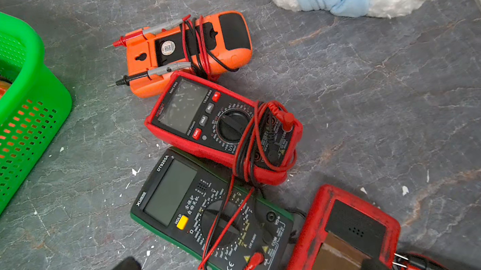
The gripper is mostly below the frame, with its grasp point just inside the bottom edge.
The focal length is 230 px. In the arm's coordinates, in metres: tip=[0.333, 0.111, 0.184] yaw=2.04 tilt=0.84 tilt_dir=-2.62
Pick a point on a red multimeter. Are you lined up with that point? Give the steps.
Red multimeter: pixel (202, 118)
Going straight down, the gripper lands at: (263, 248)
Gap right in the picture ≈ -0.067 m
Gap up in the picture ≈ 0.124 m
Picture right, in the arm's axes = (cos(yaw), sin(yaw)) = (cos(2.04), sin(2.04)) = (-0.452, 0.892)
Picture up, in the arm's axes = (-sin(yaw), cos(yaw)) = (-0.892, -0.452)
Move = gap right × picture right + gap up × picture up = -0.067 × (-0.452, 0.892) + 0.124 × (-0.892, -0.452) = (-0.080, -0.116) m
Goal = tip + move = (0.333, 0.111) + (-0.080, -0.116) = (0.253, -0.005) m
Distance to move = √((-0.080)² + (-0.116)²) = 0.141 m
Lined up (within 0.02 m)? 0.141 ≥ 0.02, so no
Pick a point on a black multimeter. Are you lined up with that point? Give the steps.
Black multimeter: pixel (177, 205)
Going straight down, the gripper lands at: (263, 248)
Gap right in the picture ≈ -0.093 m
Gap up in the picture ≈ 0.038 m
Picture right, in the arm's axes = (cos(yaw), sin(yaw)) = (cos(2.04), sin(2.04)) = (-0.452, 0.892)
Picture up, in the arm's axes = (-sin(yaw), cos(yaw)) = (-0.892, -0.452)
Move = gap right × picture right + gap up × picture up = -0.093 × (-0.452, 0.892) + 0.038 × (-0.892, -0.452) = (0.008, -0.100) m
Goal = tip + move = (0.333, 0.111) + (0.008, -0.100) = (0.341, 0.011) m
Distance to move = √(0.008² + (-0.100)²) = 0.100 m
Lined up (within 0.02 m)? 0.100 ≥ 0.02, so no
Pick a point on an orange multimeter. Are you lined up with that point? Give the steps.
Orange multimeter: pixel (159, 53)
Going straight down, the gripper lands at: (263, 248)
Gap right in the picture ≈ -0.138 m
Gap up in the picture ≈ 0.220 m
Picture right, in the arm's axes = (cos(yaw), sin(yaw)) = (cos(2.04), sin(2.04)) = (-0.452, 0.892)
Picture up, in the arm's axes = (-sin(yaw), cos(yaw)) = (-0.892, -0.452)
Move = gap right × picture right + gap up × picture up = -0.138 × (-0.452, 0.892) + 0.220 × (-0.892, -0.452) = (-0.134, -0.223) m
Goal = tip + move = (0.333, 0.111) + (-0.134, -0.223) = (0.199, -0.112) m
Distance to move = √((-0.134)² + (-0.223)²) = 0.260 m
Lined up (within 0.02 m)? 0.260 ≥ 0.02, so no
